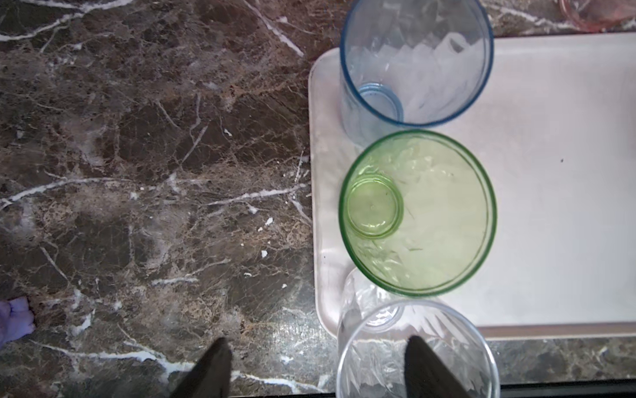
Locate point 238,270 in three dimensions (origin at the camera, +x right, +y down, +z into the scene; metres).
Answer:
(-0.081, 0.067, 0.297)

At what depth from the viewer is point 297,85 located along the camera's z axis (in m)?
0.299

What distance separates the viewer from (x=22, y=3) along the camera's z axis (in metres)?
0.302

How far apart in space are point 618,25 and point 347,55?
33.2 centimetres

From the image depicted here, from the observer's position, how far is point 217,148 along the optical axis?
29.9 cm

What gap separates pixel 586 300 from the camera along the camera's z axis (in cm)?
28.9

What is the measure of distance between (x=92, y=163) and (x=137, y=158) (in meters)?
0.047

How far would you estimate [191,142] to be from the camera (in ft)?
0.981

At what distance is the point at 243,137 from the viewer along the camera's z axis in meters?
0.299

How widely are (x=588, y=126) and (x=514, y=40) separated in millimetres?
111

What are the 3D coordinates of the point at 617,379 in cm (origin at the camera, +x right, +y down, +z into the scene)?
(28.9, 16.3, 29.2)

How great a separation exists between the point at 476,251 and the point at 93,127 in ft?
1.186

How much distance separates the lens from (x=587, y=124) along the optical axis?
0.955 feet

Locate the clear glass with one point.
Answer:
(375, 376)

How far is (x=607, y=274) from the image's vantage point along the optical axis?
0.289 meters
